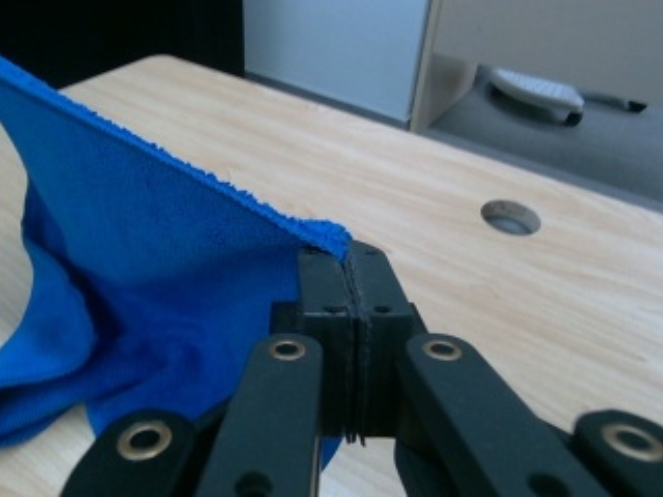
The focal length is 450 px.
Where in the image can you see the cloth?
(139,301)

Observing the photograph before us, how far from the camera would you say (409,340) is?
3.13 inches

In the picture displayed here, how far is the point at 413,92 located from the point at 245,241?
1.56 m

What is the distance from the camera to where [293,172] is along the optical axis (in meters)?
0.44

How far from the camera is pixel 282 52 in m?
1.79

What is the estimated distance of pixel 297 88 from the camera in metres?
1.85

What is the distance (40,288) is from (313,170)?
0.846 feet

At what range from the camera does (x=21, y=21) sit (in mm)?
1031

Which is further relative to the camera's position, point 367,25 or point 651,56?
point 367,25

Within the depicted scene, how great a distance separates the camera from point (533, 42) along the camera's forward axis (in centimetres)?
132.2

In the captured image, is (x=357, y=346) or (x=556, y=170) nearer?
(x=357, y=346)

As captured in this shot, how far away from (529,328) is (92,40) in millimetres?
1351

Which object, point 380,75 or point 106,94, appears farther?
point 380,75

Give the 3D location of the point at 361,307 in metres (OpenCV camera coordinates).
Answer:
(0.005, 0.011, 0.082)

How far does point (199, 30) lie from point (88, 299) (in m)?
1.31

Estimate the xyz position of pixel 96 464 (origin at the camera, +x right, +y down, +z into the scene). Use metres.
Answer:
(-0.027, 0.025, 0.050)

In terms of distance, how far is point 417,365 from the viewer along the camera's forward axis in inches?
2.61

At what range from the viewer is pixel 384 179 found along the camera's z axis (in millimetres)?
438
